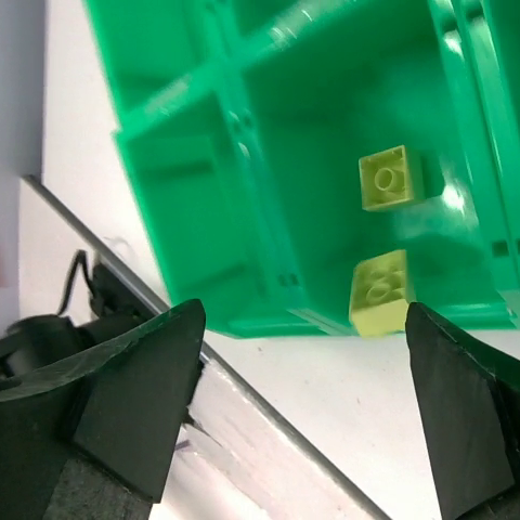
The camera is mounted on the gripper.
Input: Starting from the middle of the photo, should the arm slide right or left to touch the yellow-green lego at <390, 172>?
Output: right
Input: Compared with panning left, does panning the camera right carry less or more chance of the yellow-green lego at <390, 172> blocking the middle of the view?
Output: more
